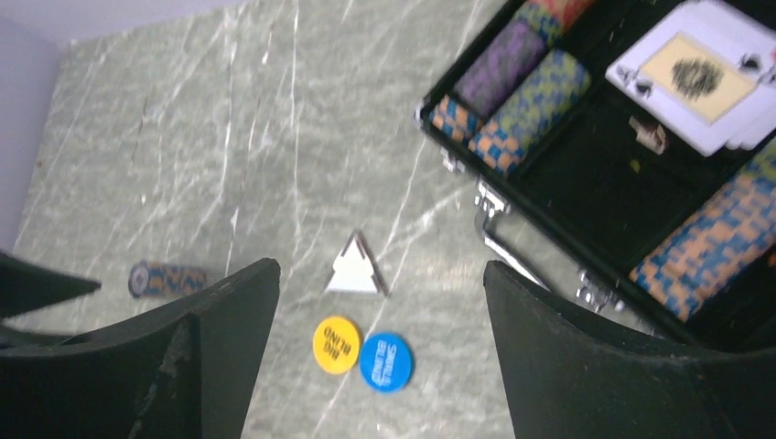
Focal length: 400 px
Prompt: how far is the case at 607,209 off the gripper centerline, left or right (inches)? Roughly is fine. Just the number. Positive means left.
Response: -6

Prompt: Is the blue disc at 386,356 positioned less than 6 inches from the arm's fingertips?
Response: no

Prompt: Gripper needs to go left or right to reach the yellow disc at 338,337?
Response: left

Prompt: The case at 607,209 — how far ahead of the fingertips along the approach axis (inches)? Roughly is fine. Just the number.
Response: 4

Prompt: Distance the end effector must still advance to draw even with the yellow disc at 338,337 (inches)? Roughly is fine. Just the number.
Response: 3

